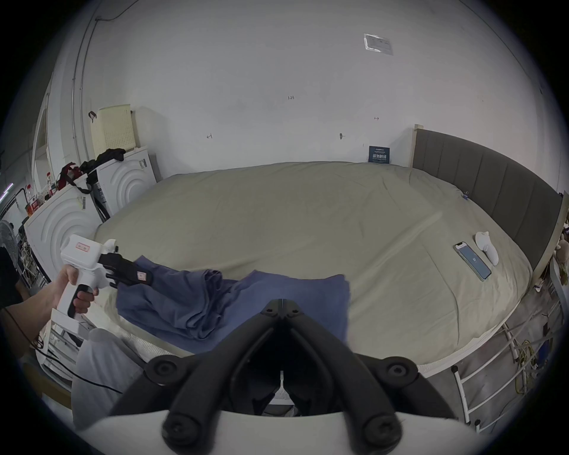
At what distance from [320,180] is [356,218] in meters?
0.329

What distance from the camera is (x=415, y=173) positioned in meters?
0.791

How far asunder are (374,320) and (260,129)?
1.222 metres

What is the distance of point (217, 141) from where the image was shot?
1.105 m

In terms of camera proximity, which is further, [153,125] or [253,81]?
[153,125]

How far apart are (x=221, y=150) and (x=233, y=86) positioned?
50.7 cm

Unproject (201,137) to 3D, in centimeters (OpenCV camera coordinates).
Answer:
(-64.8, -70.8, 108.5)

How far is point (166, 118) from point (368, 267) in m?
1.672

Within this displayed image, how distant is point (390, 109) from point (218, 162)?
1.370m

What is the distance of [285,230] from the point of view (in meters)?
0.431

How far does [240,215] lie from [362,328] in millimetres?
441

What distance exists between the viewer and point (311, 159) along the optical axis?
1143mm

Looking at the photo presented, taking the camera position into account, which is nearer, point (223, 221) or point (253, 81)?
point (223, 221)

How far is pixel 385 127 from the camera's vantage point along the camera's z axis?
0.940 meters

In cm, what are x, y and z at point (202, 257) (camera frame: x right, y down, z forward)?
(-19.4, 7.0, 36.4)

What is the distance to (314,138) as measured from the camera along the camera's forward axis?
105.9cm

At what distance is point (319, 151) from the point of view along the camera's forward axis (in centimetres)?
110.8

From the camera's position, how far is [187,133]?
1.067m

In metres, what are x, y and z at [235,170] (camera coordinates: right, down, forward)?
(-0.325, -0.379, 1.033)

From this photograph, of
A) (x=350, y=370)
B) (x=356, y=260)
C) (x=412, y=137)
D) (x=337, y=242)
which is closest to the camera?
(x=350, y=370)

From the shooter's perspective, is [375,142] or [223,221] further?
[375,142]

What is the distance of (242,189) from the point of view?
27.46 inches

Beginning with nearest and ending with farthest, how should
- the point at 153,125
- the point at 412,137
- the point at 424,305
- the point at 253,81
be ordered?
1. the point at 424,305
2. the point at 253,81
3. the point at 412,137
4. the point at 153,125
